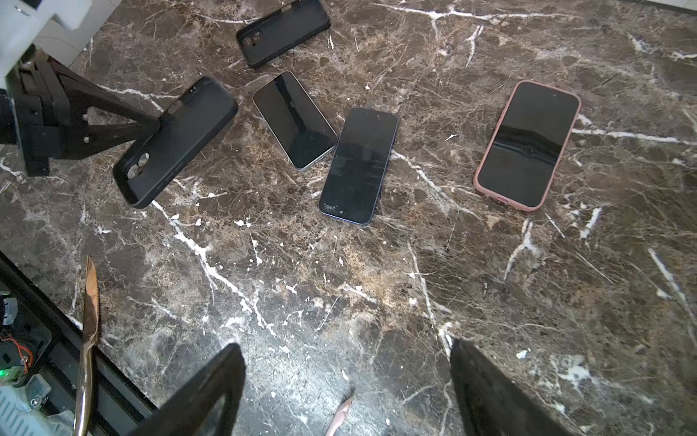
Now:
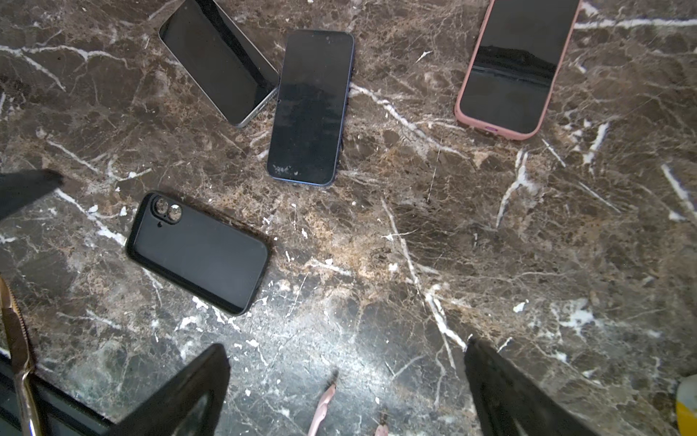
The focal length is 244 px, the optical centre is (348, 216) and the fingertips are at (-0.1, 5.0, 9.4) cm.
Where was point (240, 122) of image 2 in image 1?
[303, 167]
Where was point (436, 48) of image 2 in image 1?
[461, 133]
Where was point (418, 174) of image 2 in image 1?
[439, 227]
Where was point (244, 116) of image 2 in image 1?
[306, 163]
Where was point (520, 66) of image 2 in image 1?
[528, 154]
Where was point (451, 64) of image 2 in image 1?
[472, 146]
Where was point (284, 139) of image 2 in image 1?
[335, 184]
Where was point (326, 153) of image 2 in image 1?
[367, 200]
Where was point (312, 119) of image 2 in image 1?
[359, 172]
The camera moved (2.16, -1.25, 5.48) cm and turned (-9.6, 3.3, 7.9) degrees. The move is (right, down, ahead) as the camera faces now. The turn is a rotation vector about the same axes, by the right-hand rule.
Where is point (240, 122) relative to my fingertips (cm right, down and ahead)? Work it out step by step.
Same point in image 1: (303, 167)
Lens distortion: small
Corrected for the turn = (303, 167) rotated by (9.6, -3.3, -7.9) degrees = (276, 130)
Disparity in x = 276 - 240 = 36 px
Pixels from centre = 276 - 348 = -72 px
Depth = (focal length × move right - pixels from centre × move ahead) / disparity = (244 × 2.16 - (-72) × 5.48) / 36 = (527.04 - (-394.56)) / 36 = 921.6 / 36 = 25.6 cm
Right of the camera ≈ -11.3 cm
Down from the camera ≈ -9.2 cm
From the fingertips = (right, down, depth) - fingertips = (-11.3, -9.2, 25.6) - (-0.1, 5.0, 9.4) = (-11.2, -14.2, 16.2) cm
Between the fingers? no
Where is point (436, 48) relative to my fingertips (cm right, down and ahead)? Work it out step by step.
Same point in image 1: (461, 133)
Lens distortion: small, but non-square pixels can throw off triangulation
Estimated depth ≈ 24.1 cm
Right of the camera ≈ 8.7 cm
Down from the camera ≈ -15.5 cm
From the fingertips = (right, down, depth) - fingertips = (8.7, -15.5, 24.1) - (-0.1, 5.0, 9.4) = (8.8, -20.5, 14.7) cm
Between the fingers? no
